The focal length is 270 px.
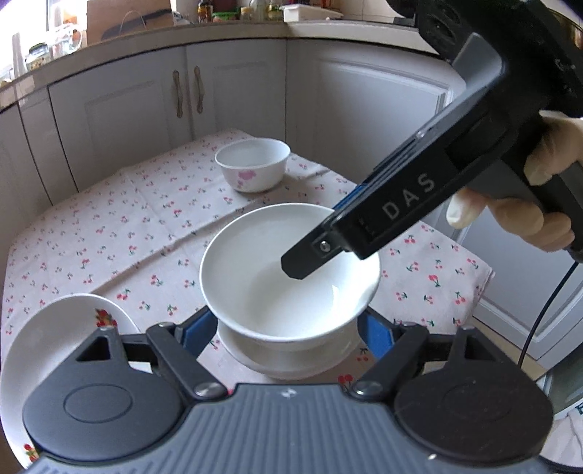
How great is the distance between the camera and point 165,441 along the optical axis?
0.039 metres

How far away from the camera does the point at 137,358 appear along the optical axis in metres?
0.085

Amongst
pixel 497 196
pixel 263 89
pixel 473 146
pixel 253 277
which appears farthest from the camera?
pixel 263 89

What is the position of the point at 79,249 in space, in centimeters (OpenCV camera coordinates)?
(-29.6, 0.7, 30.0)

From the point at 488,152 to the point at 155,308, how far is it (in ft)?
0.920

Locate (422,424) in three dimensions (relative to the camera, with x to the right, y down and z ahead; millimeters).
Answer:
(27, 37, 42)

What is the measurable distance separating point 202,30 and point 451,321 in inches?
31.36

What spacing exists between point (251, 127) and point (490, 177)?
0.901 m

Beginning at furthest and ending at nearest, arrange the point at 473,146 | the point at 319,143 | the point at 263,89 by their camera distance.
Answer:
the point at 319,143 > the point at 263,89 > the point at 473,146

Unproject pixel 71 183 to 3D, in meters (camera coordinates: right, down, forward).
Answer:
(-0.572, -0.162, 0.528)

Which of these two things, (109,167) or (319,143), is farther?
(319,143)

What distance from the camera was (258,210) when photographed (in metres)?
0.197

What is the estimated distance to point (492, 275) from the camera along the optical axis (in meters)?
0.275

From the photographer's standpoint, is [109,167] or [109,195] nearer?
[109,195]

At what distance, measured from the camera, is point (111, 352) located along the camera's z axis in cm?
7.0

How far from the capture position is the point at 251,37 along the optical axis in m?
0.622

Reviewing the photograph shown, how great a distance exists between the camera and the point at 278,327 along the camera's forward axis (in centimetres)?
16.9

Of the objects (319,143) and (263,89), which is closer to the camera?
(263,89)

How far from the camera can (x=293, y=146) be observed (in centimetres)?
100.5

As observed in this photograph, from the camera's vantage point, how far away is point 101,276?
26.9 centimetres

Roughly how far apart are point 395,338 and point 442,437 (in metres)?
0.067

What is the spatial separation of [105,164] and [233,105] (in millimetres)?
432

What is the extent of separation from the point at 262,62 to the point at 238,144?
1.792ft
